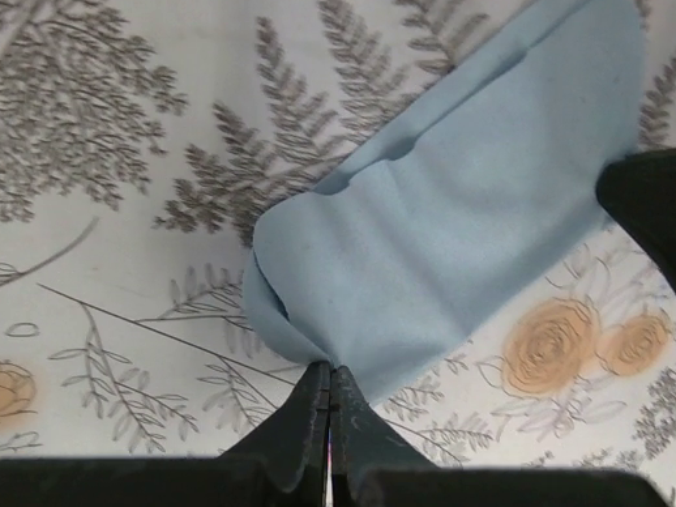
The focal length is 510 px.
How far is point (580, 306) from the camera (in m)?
0.178
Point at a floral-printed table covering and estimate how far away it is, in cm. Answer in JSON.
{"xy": [107, 135], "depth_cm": 11.5}
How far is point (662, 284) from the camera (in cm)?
18.5
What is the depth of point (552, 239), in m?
0.157
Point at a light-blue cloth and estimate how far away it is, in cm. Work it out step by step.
Pixel: (377, 268)
Endpoints: (273, 348), (641, 60)
Size in pixels = √((641 - 273)² + (348 - 60)²) = 467 px
Real size ≈ 13.3 cm
Distance from the camera = focal length × real size / size in pixels = 510 × 13.3 / 467 = 14.5 cm
